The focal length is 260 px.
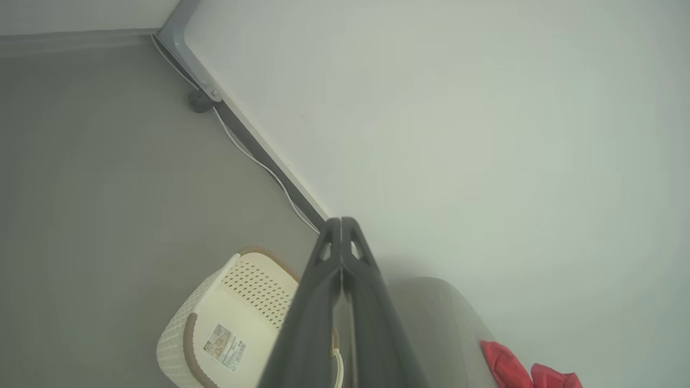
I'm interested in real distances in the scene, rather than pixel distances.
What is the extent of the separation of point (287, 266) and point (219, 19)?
0.633 meters

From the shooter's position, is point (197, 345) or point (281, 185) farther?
point (281, 185)

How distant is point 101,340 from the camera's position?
361 mm

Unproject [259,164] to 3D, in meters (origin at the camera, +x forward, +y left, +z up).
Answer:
(0.828, 0.273, 0.131)

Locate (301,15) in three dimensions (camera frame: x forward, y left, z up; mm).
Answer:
(601, 104, 445)

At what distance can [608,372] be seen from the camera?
1.058m

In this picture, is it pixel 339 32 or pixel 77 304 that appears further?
pixel 339 32

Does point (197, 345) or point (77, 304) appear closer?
point (77, 304)

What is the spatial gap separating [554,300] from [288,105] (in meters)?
1.108

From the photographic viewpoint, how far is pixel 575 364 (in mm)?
1078

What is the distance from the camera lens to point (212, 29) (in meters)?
0.654

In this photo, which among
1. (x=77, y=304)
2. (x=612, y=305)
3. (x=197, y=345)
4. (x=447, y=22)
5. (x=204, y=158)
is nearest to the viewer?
(x=77, y=304)

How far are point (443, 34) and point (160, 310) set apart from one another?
0.786 meters

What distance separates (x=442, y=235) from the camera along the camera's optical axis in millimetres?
856

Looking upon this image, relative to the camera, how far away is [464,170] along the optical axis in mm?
726

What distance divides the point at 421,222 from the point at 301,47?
60.6cm

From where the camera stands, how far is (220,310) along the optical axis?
1.700ft

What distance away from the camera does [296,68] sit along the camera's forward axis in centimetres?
66.9

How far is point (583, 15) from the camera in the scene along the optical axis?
496 millimetres

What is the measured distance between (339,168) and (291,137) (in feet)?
0.556

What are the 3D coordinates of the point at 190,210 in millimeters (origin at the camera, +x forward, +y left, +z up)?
(570, 343, -12)

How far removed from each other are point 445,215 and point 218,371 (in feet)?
2.295

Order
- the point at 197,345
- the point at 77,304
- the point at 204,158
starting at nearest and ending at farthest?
the point at 77,304 → the point at 197,345 → the point at 204,158
